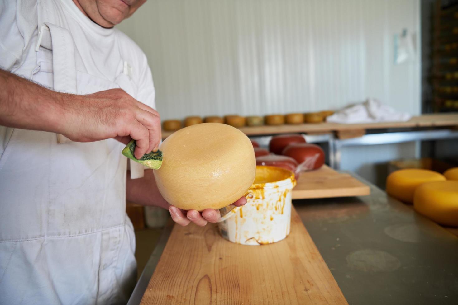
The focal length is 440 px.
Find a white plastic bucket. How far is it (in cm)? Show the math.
Pixel: (261, 210)
Edge pixels: (235, 242), (290, 171)
Apparent size = sqrt((290 - 235)^2 + (242 - 171)^2) = 90 px
Physical size: about 22.5 cm
Depth = focal length * physical size / apparent size = 440 * 22.5 / 90 = 110.0 cm
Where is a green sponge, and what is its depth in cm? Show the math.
Pixel: (145, 158)
Edge pixels: (124, 148), (161, 163)
Apparent size = sqrt((161 - 124)^2 + (163 - 148)^2) = 40 px
Physical size: about 8.0 cm
Depth = focal length * physical size / apparent size = 440 * 8.0 / 40 = 88.0 cm
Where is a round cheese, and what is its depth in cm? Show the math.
Pixel: (206, 167)
Edge pixels: (156, 182), (254, 151)
Apparent size = sqrt((254 - 156)^2 + (182 - 151)^2) = 103 px
Physical size: about 20.6 cm
Depth = focal length * physical size / apparent size = 440 * 20.6 / 103 = 88.0 cm
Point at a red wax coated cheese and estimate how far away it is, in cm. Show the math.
Pixel: (305, 155)
Edge pixels: (284, 148), (324, 161)
Apparent size = sqrt((324 - 284)^2 + (161 - 148)^2) = 42 px
Physical size: about 15.9 cm
Depth = focal length * physical size / apparent size = 440 * 15.9 / 42 = 166.6 cm
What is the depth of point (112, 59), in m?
1.188
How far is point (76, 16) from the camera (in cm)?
108.9
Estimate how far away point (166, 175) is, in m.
0.890
